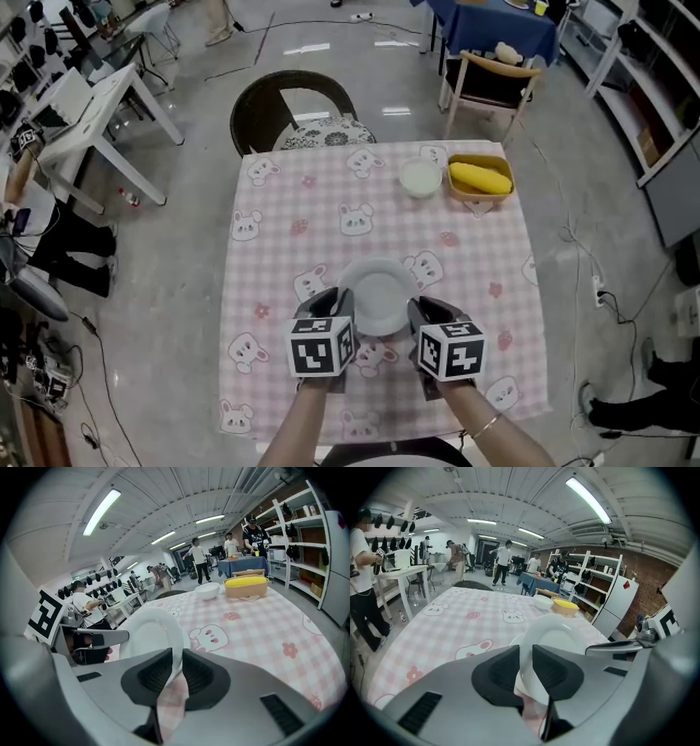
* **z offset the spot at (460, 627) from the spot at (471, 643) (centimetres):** 2.3
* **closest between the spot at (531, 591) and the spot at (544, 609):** spot at (544, 609)
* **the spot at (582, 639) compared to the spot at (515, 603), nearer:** spot at (582, 639)
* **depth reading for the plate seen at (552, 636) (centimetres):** 13.1
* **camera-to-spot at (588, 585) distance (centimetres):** 205.3
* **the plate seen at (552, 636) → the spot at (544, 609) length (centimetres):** 24.7
